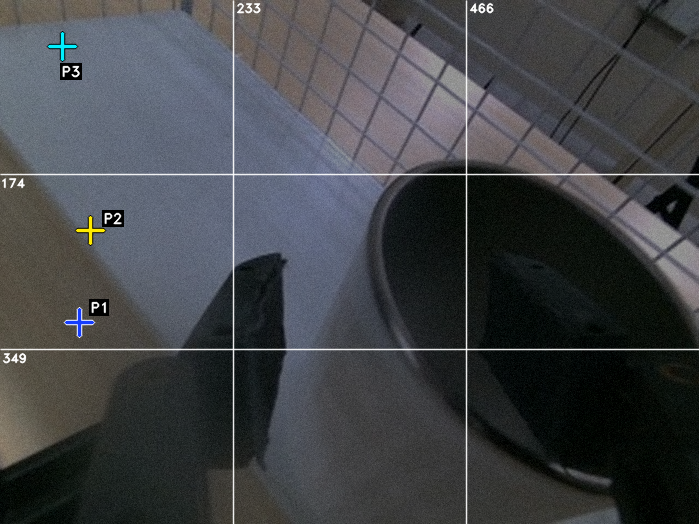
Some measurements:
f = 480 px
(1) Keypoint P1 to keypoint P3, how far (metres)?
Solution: 0.182 metres
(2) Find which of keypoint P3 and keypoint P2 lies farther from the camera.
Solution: keypoint P3
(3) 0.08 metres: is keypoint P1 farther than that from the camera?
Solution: yep
